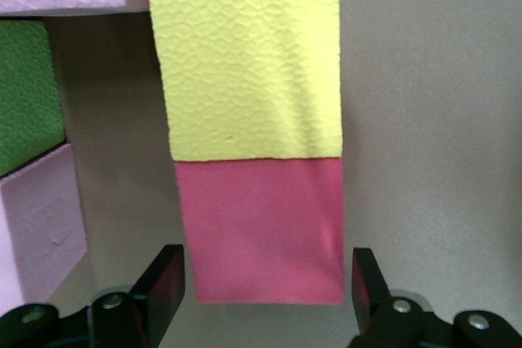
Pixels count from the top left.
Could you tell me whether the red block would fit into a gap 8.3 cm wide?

Yes

